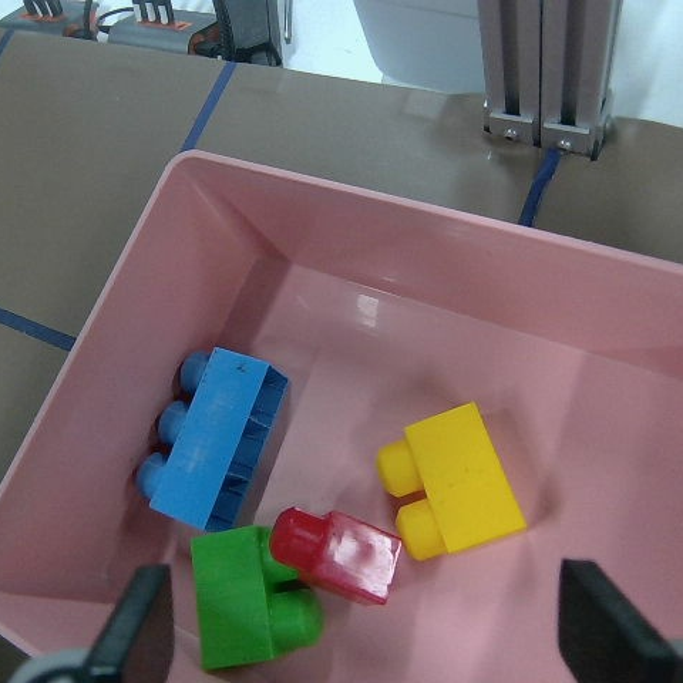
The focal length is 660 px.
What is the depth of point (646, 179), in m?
0.366
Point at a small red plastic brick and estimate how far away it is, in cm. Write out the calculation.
Location: (340, 554)
Edge pixels: (273, 528), (392, 575)
Apparent span = √((392 − 273)² + (575 − 528)²) = 128 px
Real span ≈ 6.0 cm
Distance = focal length × real span / apparent span = 660 × 6.0 / 128 = 30.9 cm
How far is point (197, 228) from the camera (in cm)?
37.1
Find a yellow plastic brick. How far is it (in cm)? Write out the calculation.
Location: (444, 456)
Edge pixels: (420, 421), (470, 547)
Apparent span = √((470 − 420)² + (547 − 421)²) = 136 px
Real span ≈ 6.2 cm
Distance = focal length × real span / apparent span = 660 × 6.2 / 136 = 30.1 cm
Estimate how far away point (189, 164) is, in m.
0.344
